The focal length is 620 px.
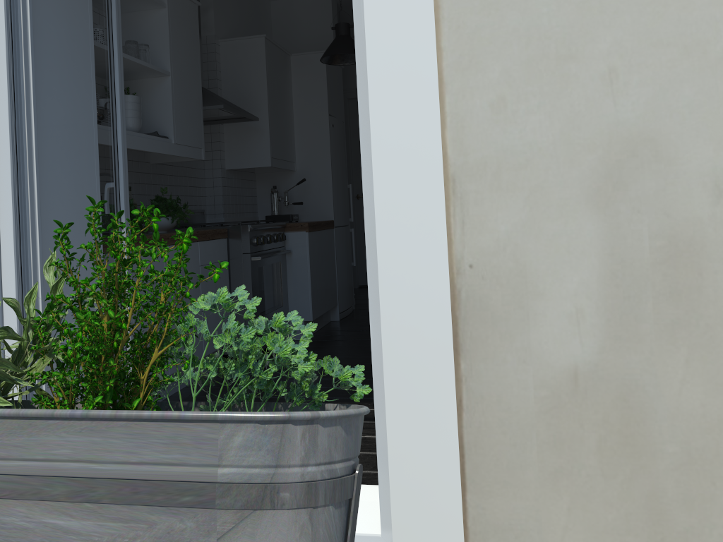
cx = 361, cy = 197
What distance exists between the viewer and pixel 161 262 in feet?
10.6

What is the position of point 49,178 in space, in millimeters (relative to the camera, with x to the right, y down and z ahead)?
(-5454, -315, 10877)

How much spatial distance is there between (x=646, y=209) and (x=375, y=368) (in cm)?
80

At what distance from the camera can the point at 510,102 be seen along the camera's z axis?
1.41 metres

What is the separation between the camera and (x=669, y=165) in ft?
4.39

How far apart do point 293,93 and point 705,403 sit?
4.61 m

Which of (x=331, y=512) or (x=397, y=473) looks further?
(x=397, y=473)

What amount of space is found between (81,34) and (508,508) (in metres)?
11.4

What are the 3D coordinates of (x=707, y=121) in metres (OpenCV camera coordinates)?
(0.74, -0.16, 1.32)

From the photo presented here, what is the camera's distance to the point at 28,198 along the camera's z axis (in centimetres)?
198

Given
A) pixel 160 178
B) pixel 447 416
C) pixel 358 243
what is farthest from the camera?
pixel 358 243

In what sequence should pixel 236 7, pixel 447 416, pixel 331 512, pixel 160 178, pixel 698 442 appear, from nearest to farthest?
pixel 331 512
pixel 698 442
pixel 447 416
pixel 160 178
pixel 236 7

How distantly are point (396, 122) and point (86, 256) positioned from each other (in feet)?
31.6

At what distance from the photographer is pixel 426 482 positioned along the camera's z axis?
1.53m

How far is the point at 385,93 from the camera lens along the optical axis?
1.56 meters

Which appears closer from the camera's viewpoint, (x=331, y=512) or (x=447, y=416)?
(x=331, y=512)

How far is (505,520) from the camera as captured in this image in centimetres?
140

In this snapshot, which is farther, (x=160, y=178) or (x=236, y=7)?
(x=236, y=7)

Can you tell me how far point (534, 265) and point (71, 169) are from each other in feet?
35.0

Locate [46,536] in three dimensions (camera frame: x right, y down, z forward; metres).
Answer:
(-0.26, 0.28, 0.51)

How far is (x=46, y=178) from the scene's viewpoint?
10.9m

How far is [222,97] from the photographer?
16.3 ft

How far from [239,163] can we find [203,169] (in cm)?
28
